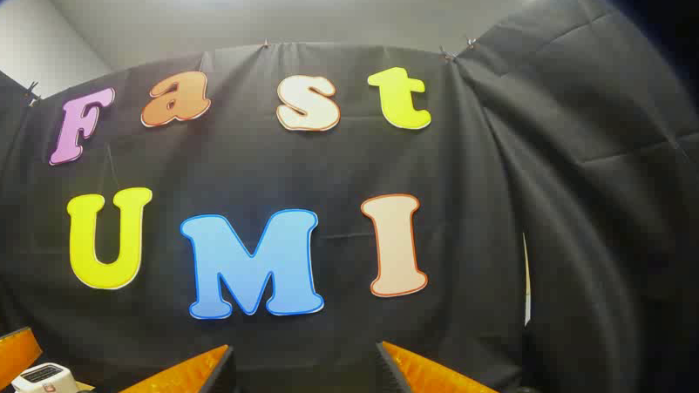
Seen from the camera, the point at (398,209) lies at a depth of 72.7 cm.
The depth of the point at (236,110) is 74.0 cm.
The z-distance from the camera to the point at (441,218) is 74.5 cm.
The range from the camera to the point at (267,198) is 67.4 cm.
